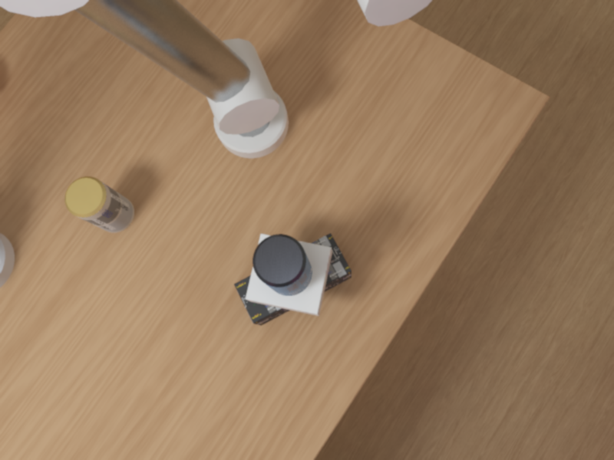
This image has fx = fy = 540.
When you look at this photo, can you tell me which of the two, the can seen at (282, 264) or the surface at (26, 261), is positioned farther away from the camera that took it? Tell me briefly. I think the surface at (26, 261).
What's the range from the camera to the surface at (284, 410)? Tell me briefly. Approximately 859 mm.
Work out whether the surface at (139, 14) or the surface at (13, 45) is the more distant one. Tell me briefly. The surface at (13, 45) is the farther one.
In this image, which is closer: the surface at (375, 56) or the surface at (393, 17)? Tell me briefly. The surface at (393, 17) is the nearer one.
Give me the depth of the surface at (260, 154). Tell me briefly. Looks like 938 mm.
